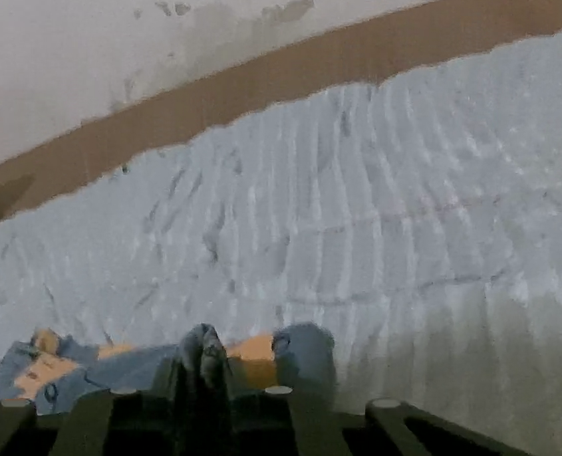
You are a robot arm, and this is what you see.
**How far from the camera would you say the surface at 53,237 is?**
approximately 51.7 centimeters

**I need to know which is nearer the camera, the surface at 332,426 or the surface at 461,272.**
the surface at 332,426

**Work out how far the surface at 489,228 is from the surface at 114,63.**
approximately 129.4 centimeters

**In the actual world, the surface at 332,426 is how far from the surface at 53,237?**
approximately 50.7 centimeters

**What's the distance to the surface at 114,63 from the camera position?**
approximately 131.4 centimeters

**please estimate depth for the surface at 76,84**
approximately 135.6 centimeters

